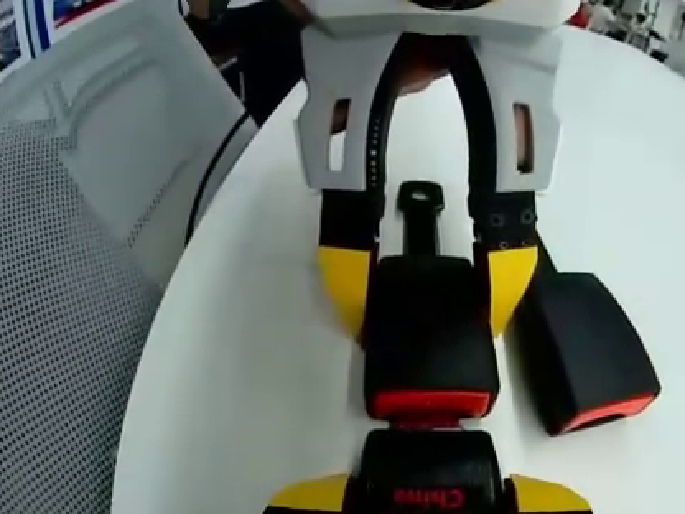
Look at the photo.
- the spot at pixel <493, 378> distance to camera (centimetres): 11.3
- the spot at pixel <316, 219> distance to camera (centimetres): 22.6
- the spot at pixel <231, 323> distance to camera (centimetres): 18.1
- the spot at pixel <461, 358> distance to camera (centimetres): 11.9
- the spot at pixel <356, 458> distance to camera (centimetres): 12.6
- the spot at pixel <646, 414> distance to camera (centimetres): 10.9
